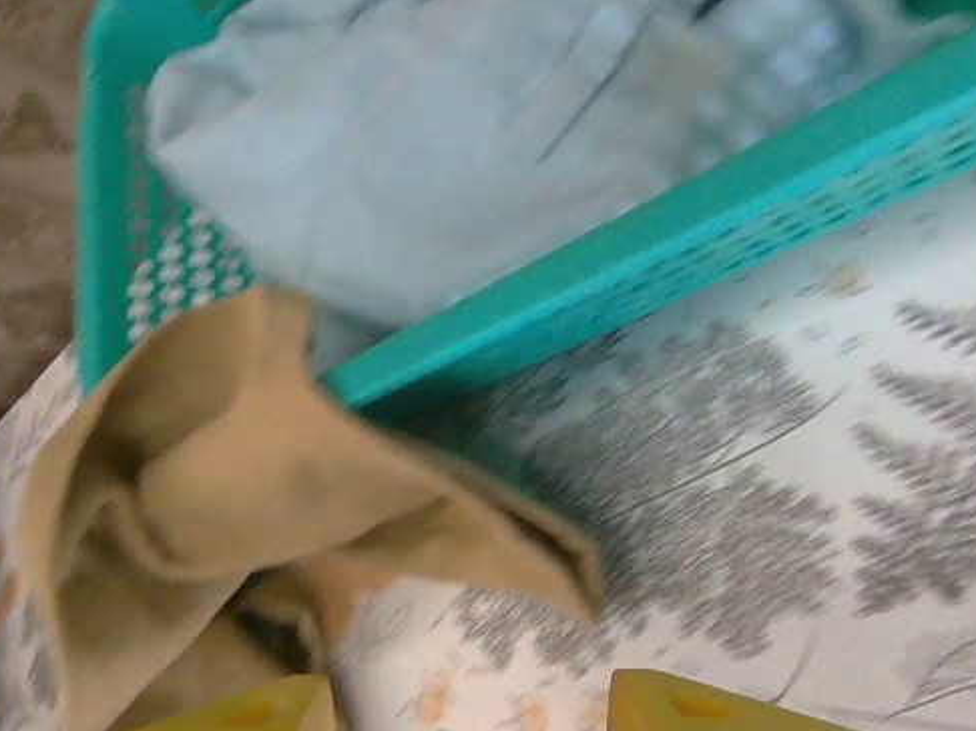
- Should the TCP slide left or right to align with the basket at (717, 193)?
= right
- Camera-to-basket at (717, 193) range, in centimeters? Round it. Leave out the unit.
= 15
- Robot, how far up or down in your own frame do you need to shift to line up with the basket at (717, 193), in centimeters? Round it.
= up by 5
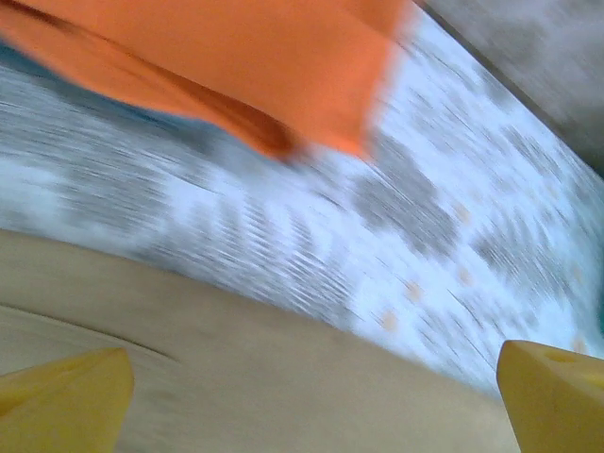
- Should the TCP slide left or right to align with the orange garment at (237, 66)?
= left
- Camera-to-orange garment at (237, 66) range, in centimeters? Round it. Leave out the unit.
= 15
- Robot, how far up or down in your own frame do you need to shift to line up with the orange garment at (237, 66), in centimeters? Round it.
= up by 7
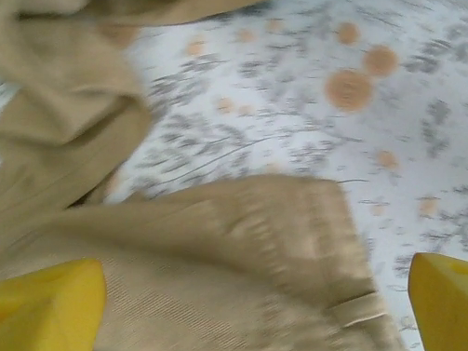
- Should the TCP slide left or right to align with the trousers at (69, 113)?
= left
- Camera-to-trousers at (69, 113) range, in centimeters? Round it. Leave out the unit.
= 28
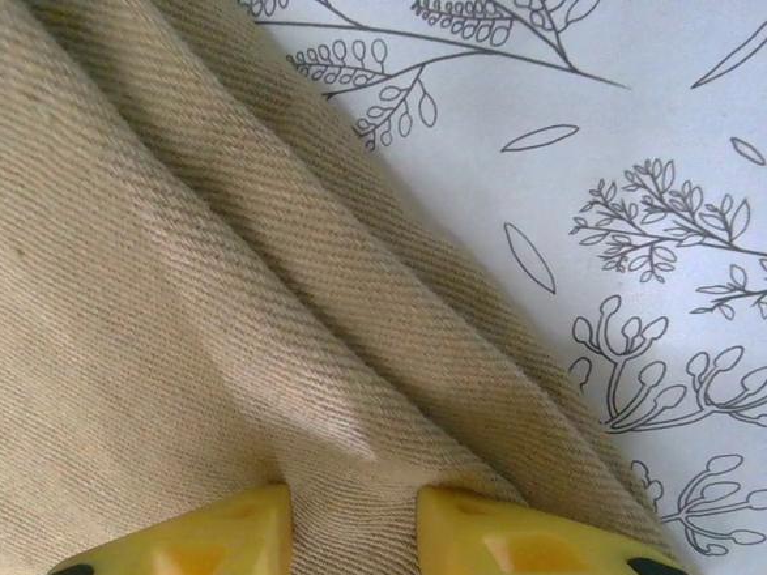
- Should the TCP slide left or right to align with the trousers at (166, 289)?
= left
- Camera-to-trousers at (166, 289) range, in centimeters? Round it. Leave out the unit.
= 8
